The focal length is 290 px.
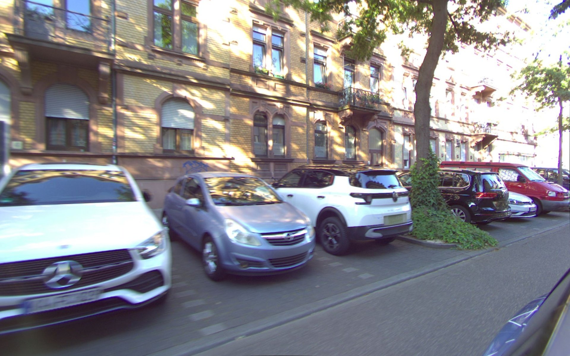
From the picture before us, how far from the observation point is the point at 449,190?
8505mm

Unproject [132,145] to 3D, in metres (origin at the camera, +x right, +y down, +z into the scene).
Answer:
(-4.95, -0.95, 9.84)

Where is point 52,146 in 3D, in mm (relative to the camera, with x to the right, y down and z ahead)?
(-6958, -822, 8961)

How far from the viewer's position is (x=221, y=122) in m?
11.6

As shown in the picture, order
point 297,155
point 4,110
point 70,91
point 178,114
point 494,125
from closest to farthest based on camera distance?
point 4,110, point 70,91, point 178,114, point 297,155, point 494,125

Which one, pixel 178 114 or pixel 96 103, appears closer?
pixel 96 103

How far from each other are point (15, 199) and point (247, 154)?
903 cm

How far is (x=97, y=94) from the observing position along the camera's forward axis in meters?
9.36

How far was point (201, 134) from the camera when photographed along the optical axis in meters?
11.2

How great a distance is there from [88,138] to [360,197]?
8.84 metres

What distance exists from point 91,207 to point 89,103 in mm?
7681

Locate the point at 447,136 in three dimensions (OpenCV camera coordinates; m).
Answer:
(12.26, -2.70, 21.76)

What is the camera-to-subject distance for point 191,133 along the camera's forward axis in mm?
11272

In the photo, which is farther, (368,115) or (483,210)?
(368,115)

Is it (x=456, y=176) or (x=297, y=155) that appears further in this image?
(x=297, y=155)

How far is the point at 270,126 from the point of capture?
1301 centimetres

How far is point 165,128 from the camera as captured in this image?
11.0 metres

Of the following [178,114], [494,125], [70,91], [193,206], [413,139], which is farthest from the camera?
[494,125]

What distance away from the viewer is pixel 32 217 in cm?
287

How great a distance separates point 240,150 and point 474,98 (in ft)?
72.2

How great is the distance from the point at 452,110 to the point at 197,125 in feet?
66.2

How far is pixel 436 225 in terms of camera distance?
264 inches

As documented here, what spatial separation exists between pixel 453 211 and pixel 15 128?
12.1 m
